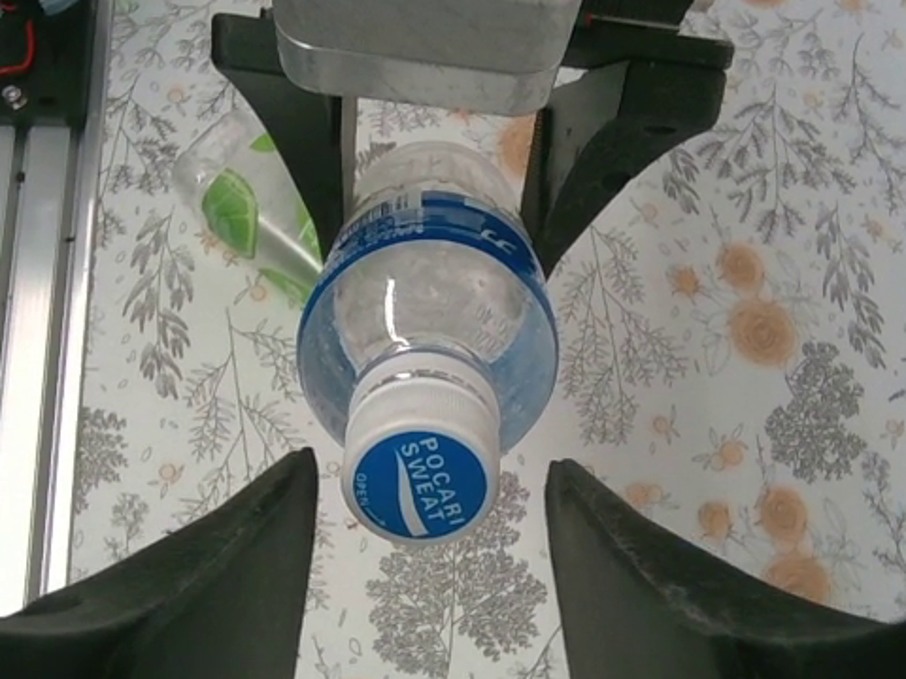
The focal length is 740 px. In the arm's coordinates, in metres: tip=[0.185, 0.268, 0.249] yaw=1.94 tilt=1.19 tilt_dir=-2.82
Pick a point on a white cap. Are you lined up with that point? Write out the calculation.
White cap: pixel (414, 481)
Spot straight below the gripper: (430, 475)
Error right in the image ~ -0.005 m
Error up in the image ~ -0.005 m
Image right, in the arm's axes = (cos(yaw), sin(yaw)) = (cos(1.94), sin(1.94)) = (-0.361, 0.933)
Image up, in the arm's axes = (-sin(yaw), cos(yaw)) = (-0.933, -0.361)
Move = error right * image right + error up * image up = -0.005 * (-0.361, 0.933) + (-0.005) * (-0.933, -0.361) = (0.006, -0.003) m
Goal = tip + move = (0.185, 0.268) + (0.006, -0.003) = (0.191, 0.265) m
Length of the move = sqrt(0.006**2 + (-0.003)**2) = 0.007 m
Lined up (within 0.02 m)? 0.007 < 0.02, so yes
